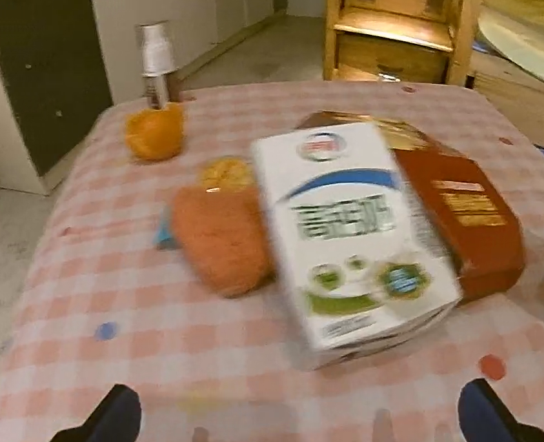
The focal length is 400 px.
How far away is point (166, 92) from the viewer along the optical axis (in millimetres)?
372

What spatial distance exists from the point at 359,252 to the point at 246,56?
72.38 inches

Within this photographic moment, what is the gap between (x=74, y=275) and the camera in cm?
22.1

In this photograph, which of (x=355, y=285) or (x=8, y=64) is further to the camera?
(x=8, y=64)

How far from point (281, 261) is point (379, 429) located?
83 mm

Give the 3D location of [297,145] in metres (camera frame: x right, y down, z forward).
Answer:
(0.012, -0.037, 0.189)

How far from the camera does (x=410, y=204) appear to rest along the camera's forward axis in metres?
0.183

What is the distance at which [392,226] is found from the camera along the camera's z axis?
0.569 ft

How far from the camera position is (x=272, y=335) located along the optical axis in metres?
0.184

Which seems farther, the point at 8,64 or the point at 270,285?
the point at 8,64

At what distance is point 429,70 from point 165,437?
57.90 inches

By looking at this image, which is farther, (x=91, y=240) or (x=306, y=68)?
(x=306, y=68)

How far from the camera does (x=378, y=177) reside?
0.184 meters

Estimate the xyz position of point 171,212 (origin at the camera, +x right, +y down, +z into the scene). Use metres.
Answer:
(-0.054, -0.005, 0.208)

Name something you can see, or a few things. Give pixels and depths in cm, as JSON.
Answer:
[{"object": "red-brown box", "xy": [468, 226], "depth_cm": 18.3}, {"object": "pink checked table", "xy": [184, 348], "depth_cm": 18.0}, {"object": "white milk carton", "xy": [352, 239], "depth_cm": 16.7}, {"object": "spray bottle", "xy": [155, 64], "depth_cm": 35.4}]

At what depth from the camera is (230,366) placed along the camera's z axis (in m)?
0.173

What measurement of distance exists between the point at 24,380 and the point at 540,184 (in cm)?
39.4

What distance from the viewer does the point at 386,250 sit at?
0.167 metres
